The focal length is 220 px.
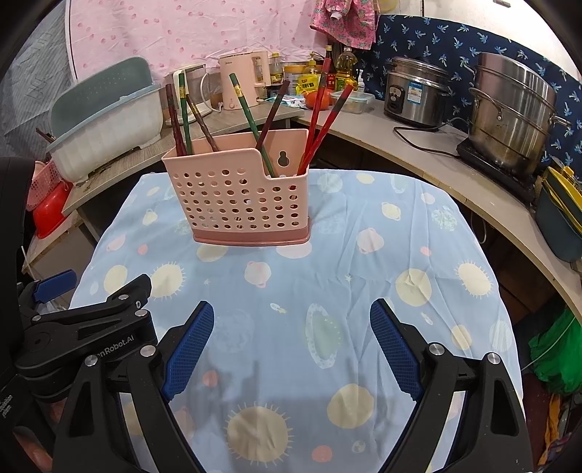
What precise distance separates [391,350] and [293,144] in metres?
0.266

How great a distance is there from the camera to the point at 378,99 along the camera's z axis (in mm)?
1005

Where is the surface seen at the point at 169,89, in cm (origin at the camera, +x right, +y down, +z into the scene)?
(-17.7, -22.4, 23.1)

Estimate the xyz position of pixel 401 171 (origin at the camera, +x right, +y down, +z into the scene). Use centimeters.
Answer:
(26.8, -18.1, 49.4)

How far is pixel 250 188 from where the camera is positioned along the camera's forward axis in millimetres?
261

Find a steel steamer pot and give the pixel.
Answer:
[513, 112]

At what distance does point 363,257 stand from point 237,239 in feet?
0.594

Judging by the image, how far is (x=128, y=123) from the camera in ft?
1.448

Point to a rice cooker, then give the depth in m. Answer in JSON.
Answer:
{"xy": [414, 95], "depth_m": 0.566}

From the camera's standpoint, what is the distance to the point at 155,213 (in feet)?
1.267

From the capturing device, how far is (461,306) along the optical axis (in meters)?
0.225

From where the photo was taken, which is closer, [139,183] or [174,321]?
[174,321]

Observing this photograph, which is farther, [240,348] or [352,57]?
[352,57]

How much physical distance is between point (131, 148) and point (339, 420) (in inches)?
31.22

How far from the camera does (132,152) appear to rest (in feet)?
1.735

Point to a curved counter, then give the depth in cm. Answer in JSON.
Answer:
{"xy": [455, 171], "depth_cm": 43.9}

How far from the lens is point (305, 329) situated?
9.31 inches

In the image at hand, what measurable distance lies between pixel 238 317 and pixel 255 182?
0.159 metres

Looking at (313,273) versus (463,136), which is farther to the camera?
(463,136)

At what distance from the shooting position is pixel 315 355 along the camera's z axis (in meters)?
0.216
